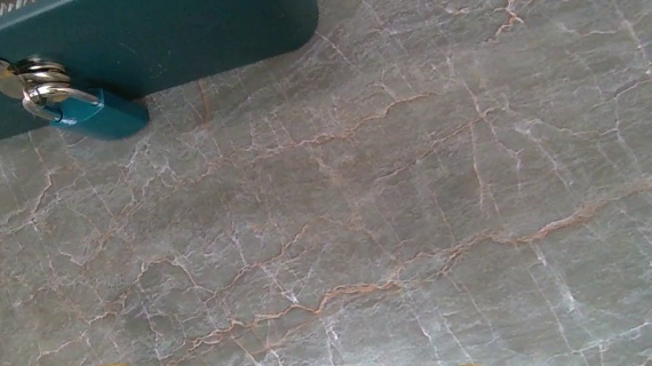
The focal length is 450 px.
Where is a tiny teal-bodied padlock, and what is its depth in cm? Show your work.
Location: (96, 113)
Edges: (25, 93), (143, 126)
Span in pixels = √((143 − 25)² + (126 − 93)²) = 123 px
Real span ≈ 4.3 cm
Distance = focal length × real span / span in pixels = 450 × 4.3 / 123 = 15.7 cm
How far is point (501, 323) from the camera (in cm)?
14.4
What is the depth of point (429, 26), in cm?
14.5
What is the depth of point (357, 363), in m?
0.16
